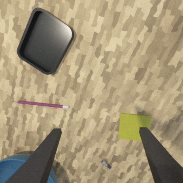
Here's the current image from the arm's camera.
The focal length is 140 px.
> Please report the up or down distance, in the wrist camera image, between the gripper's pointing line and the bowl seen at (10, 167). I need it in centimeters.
You need 30.4 centimetres down.
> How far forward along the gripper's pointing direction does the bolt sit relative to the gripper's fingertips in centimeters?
About 14.2 centimetres along the axis.
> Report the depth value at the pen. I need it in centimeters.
32.7 centimetres, roughly.
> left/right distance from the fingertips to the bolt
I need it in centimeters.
I'd say 1.1 centimetres right.
